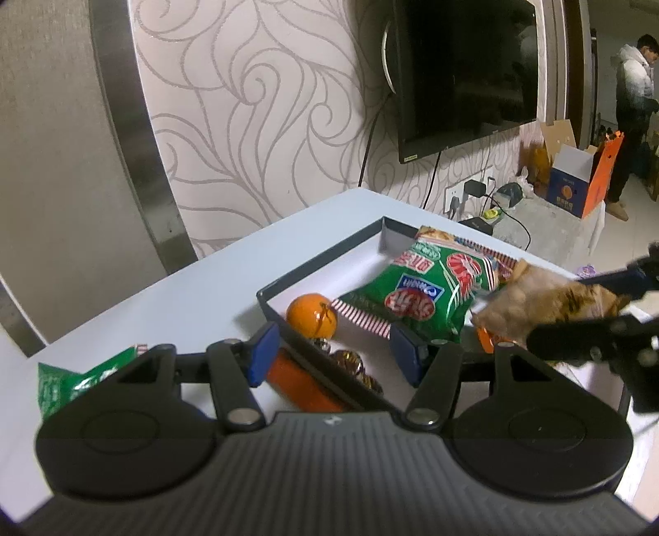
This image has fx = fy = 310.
> Depth of point [555, 85] from the viewer? A rough figure will do. Tell me briefly.
Point [555, 85] has a depth from the camera of 119cm.
> Work out how much farther point [232, 284] lies from the camera than point [303, 316] does. A rough figure will do. Tell me briefly.
Seen from the camera, point [232, 284] lies further off than point [303, 316] by about 11cm.
> how far apart point [232, 284] and point [254, 415]
A rough figure will do. Tell me briefly.
Point [232, 284] and point [254, 415] sit about 30cm from each other.
> Point [254, 415] nearer to the lens than point [243, 320]? Return a boolean.
true
> From where this photo was taken, how far away is point [515, 190]? A rough figure will do. Tell me briefly.
Along the camera's viewing axis, point [515, 190] is 111cm out.
> Can you tell how far point [115, 136] is from the camera? A rough figure will do. Tell me briefly.
Measured from the camera, point [115, 136] is 31cm away.
